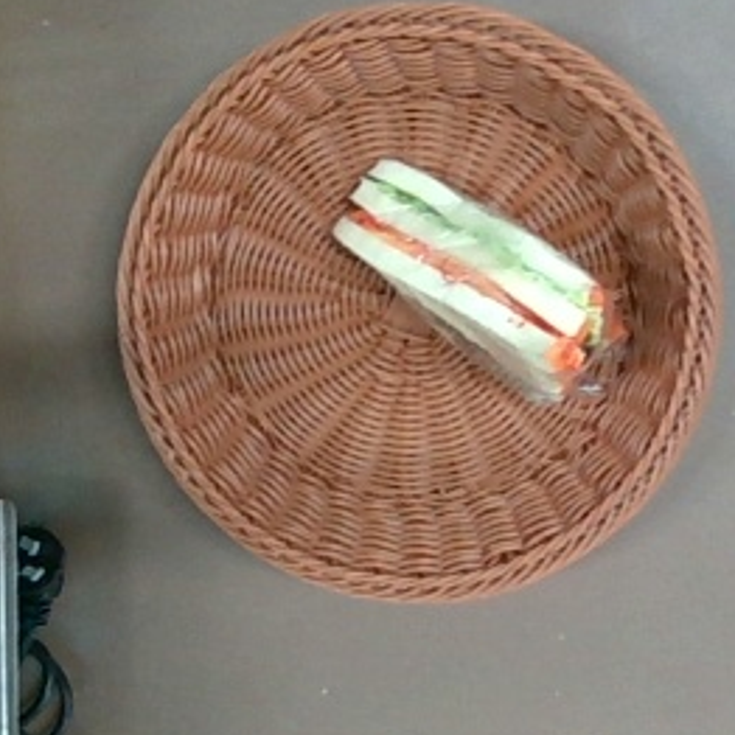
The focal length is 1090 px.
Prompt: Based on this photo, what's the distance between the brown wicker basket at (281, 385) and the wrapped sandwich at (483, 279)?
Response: 15.2 cm.

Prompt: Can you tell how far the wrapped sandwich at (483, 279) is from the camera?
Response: 47.7 cm.

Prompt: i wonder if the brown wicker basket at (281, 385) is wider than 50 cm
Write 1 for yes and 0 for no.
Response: 0

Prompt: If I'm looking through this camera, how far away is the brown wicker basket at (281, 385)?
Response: 58.3 cm.

